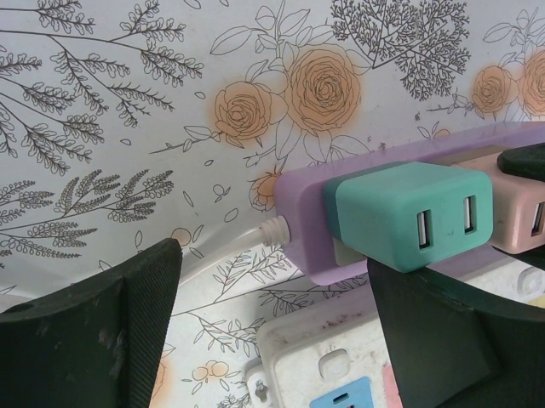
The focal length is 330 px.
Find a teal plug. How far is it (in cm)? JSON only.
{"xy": [409, 215], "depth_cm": 9.8}
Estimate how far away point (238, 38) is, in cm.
14.6
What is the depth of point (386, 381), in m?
0.17
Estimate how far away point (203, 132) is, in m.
0.15
